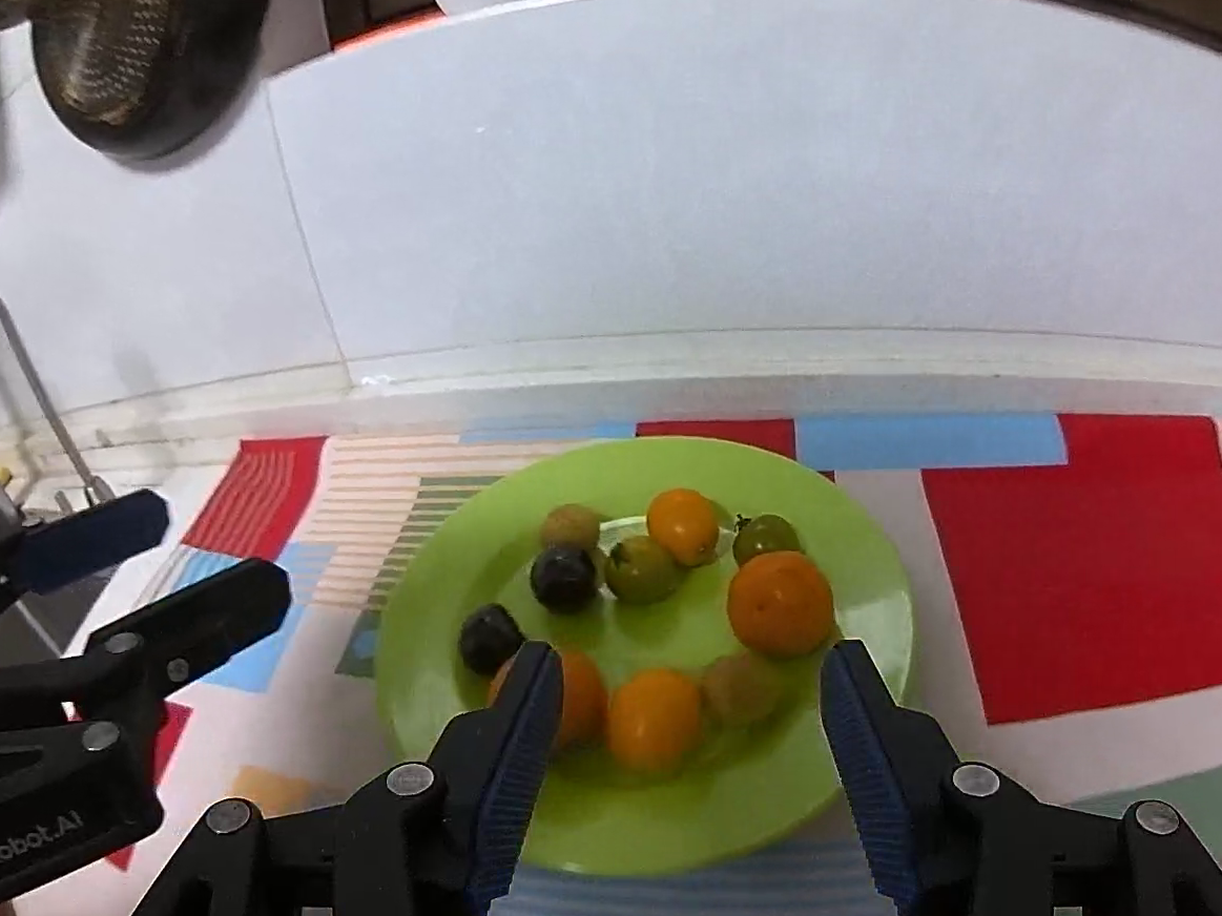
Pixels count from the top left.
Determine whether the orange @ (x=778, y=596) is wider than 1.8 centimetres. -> Yes.
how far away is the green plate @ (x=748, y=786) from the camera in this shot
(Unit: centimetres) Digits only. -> 19.6
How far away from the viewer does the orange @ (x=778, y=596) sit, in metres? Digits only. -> 0.228
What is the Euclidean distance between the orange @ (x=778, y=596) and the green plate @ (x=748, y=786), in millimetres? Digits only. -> 69
